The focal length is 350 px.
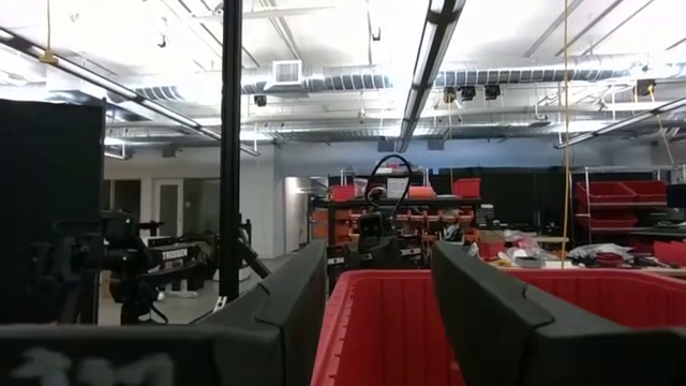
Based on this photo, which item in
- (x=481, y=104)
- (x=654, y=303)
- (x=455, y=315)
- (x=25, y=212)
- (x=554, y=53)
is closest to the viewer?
(x=455, y=315)

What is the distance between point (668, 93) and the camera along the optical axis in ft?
13.717

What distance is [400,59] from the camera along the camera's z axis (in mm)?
3758

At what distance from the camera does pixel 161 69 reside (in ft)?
12.448

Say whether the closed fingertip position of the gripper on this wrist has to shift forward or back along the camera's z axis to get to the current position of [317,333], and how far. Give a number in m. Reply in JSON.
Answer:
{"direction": "back", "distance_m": 0.021}

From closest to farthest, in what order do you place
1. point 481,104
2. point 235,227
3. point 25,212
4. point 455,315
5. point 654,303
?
1. point 455,315
2. point 654,303
3. point 235,227
4. point 25,212
5. point 481,104

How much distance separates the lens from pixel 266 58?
383.6cm

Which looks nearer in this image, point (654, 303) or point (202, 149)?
point (654, 303)

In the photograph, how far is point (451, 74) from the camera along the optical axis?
3738 mm

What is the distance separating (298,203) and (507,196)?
10.114ft

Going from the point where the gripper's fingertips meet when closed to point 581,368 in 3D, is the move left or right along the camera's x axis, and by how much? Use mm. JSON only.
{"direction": "right", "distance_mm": 22}

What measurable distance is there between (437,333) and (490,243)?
2153 millimetres

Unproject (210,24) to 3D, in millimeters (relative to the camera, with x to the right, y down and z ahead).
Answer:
(-1212, -1536, 3103)

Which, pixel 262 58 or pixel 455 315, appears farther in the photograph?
pixel 262 58

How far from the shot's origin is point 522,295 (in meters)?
0.068

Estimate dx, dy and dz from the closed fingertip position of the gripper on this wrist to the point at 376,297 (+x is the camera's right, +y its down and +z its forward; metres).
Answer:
(0.038, 0.137, 0.414)

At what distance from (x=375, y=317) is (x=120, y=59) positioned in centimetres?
421.1

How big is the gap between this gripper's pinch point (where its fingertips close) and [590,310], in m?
0.536

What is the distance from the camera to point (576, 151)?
5.088 metres

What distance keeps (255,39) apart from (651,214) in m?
4.818

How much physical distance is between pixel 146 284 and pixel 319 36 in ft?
10.411

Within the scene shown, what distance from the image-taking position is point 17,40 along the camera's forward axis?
7.225ft

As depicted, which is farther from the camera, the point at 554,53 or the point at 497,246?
the point at 554,53

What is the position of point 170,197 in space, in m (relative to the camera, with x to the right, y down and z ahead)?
(-2.653, 0.053, 5.259)

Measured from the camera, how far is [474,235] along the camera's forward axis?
7.304 ft

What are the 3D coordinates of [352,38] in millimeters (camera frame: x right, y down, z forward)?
(72, -1554, 3433)

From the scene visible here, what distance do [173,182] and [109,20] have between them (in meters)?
2.728
